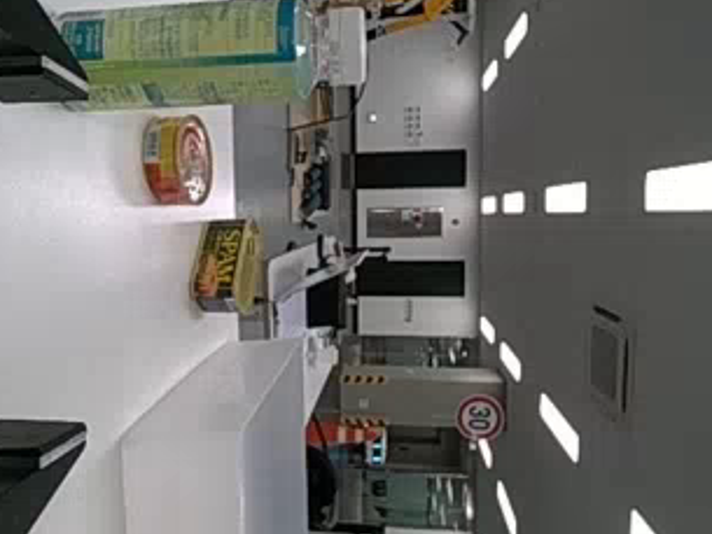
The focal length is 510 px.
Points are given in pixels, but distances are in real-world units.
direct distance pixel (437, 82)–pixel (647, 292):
21 ft
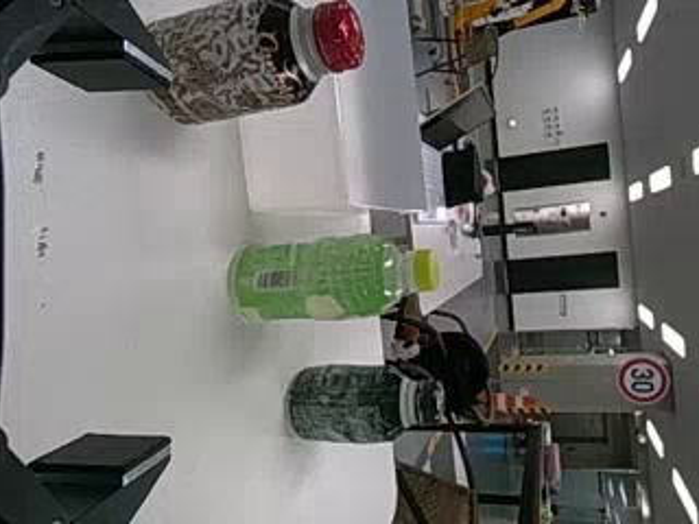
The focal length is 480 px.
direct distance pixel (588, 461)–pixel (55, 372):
35 ft
